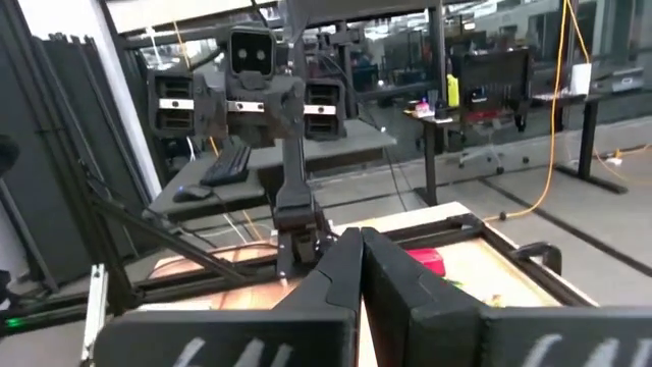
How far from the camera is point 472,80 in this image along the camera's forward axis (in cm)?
204.0

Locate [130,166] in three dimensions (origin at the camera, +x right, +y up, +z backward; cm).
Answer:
(-179.5, 14.8, -291.2)

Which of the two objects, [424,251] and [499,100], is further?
[499,100]

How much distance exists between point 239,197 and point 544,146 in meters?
3.54

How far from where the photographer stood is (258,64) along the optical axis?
329 mm

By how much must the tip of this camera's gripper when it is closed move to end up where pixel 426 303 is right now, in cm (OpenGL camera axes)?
(0.6, -0.3, 4.9)

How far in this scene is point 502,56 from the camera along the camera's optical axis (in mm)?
1997

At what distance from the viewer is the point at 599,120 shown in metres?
3.75

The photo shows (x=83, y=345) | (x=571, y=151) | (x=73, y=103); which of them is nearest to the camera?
(x=83, y=345)

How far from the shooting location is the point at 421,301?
6.1 centimetres

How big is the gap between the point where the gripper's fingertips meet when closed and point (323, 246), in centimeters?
55.2

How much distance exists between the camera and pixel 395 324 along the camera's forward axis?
0.222 ft

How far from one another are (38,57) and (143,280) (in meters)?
0.42

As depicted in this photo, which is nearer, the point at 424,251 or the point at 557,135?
the point at 424,251

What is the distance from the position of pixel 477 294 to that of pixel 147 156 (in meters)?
3.36

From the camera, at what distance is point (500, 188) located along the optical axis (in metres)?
2.82

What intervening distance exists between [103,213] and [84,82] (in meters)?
2.74

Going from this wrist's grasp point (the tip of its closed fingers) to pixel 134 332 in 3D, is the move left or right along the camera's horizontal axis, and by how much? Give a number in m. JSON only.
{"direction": "left", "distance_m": 0.031}

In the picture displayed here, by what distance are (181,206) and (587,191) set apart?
2.92 metres

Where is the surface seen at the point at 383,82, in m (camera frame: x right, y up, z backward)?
(0.537, 1.069, -3.480)

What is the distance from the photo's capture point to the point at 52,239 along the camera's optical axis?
2307 millimetres

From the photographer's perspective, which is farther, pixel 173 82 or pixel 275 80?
pixel 275 80

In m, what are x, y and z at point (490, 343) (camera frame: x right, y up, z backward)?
(0.017, -0.017, -0.035)

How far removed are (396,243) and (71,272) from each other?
269.5 centimetres

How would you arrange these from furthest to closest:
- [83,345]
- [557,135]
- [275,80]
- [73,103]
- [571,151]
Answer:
[557,135], [571,151], [73,103], [83,345], [275,80]

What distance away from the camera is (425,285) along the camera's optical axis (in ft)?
0.22

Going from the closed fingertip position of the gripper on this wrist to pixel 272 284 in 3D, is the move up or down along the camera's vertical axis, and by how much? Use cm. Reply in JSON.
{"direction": "down", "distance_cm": 17.5}
